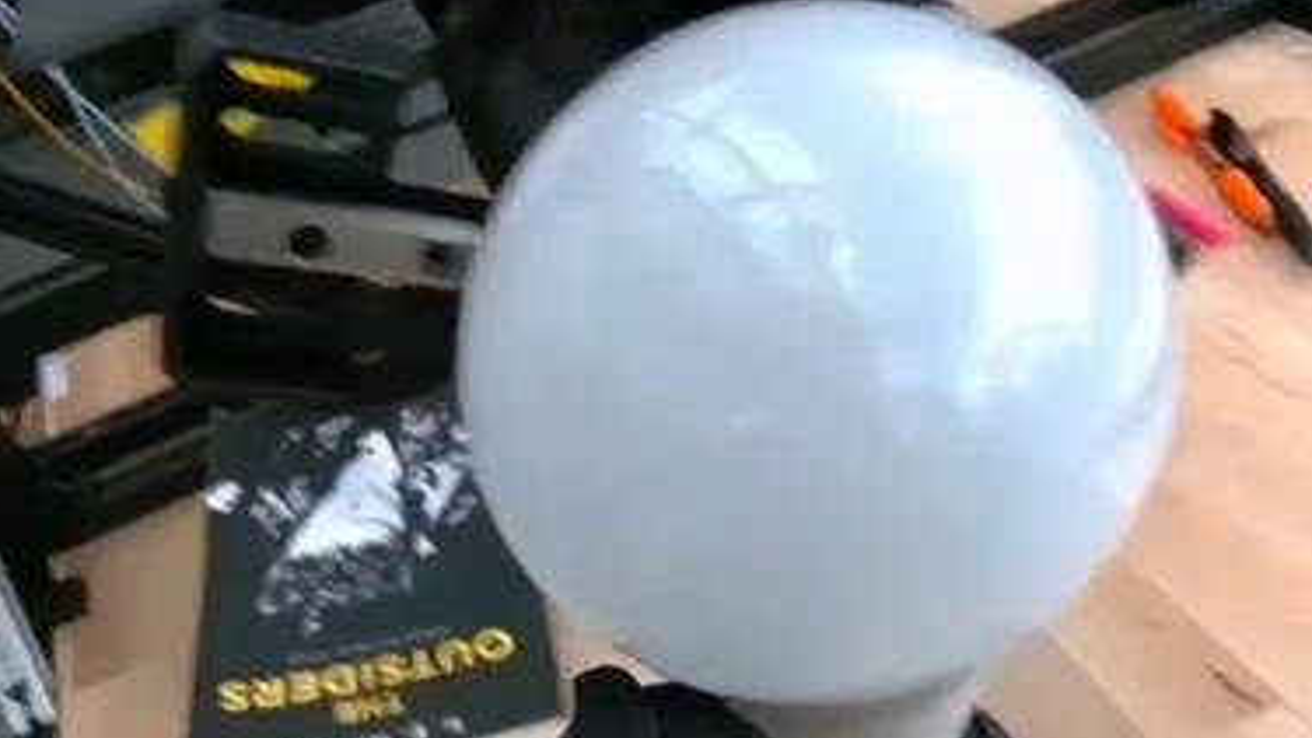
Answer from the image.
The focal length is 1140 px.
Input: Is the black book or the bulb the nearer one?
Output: The bulb
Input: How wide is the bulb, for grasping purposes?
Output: 2.3 inches
